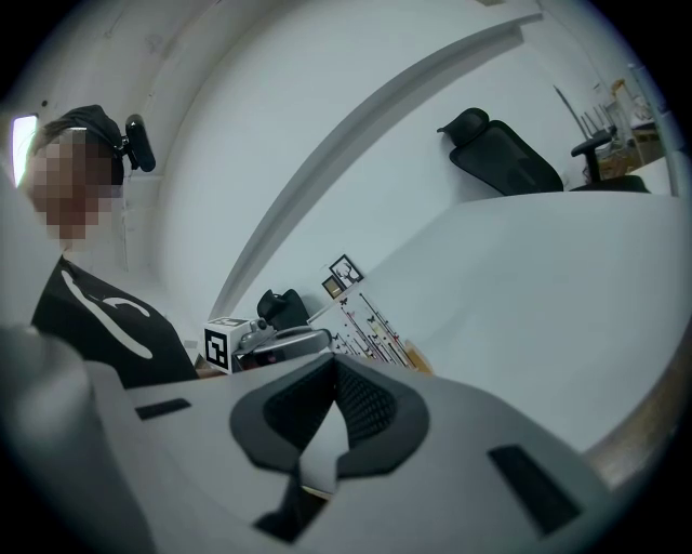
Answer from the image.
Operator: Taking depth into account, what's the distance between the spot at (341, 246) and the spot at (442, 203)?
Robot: 65.1 centimetres
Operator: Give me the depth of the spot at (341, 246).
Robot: 102.4 centimetres
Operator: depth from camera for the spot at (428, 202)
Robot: 80.6 centimetres
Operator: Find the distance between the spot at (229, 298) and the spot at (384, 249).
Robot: 156.0 centimetres
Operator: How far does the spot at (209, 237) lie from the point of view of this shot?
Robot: 113.4 centimetres
